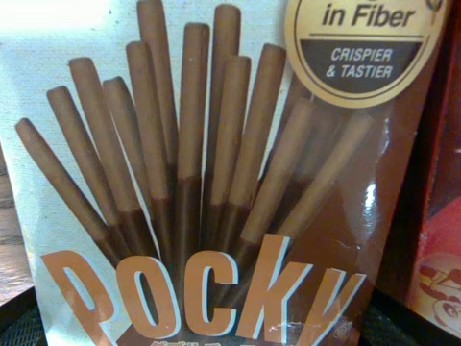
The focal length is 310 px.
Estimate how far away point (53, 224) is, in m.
0.063
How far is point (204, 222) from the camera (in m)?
0.061
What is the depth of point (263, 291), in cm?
6.4
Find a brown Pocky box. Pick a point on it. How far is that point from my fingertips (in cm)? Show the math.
Where the fingertips would meet: at (199, 283), depth ≈ 9.5 cm
Brown Pocky box: at (214, 160), depth ≈ 5.9 cm
Ahead = object depth - fingertip depth = 5.9 - 9.5 = -3.6 cm
Right of the fingertips ≈ 0.3 cm
Down from the fingertips ≈ -3.6 cm
Distance = √(ahead² + right² + down²) = √((-3.6)² + 0.3² + (-3.6)²) = 5.1 cm
